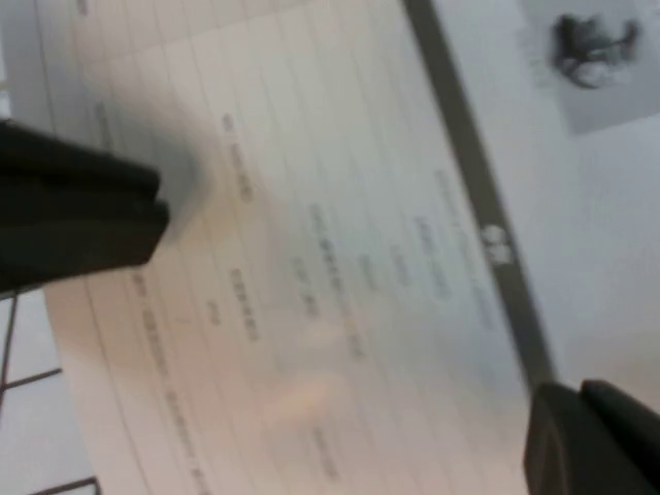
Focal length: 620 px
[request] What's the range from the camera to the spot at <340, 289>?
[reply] roughly 15.6 centimeters
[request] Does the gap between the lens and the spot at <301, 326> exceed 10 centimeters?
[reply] yes
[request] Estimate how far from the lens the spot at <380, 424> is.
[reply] roughly 15.5 centimeters
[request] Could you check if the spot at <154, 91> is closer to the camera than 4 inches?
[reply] no
